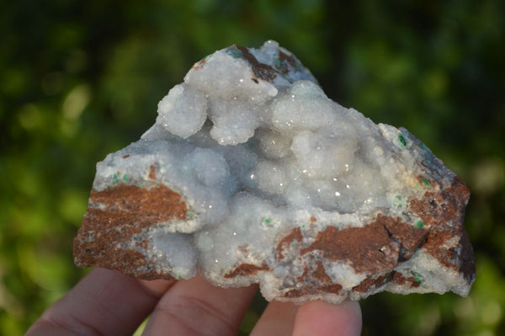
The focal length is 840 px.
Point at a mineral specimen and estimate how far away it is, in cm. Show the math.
Pixel: (276, 192)
Edge pixels: (98, 165), (461, 219)
Size in pixels = sqrt((461 - 98)^2 + (219 - 165)^2) = 367 px
Physical size ≈ 9.8 cm
Depth = focal length * physical size / size in pixels = 840 * 9.8 / 367 = 22.4 cm
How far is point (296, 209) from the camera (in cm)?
22.2
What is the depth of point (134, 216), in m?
0.22
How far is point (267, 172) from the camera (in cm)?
22.9
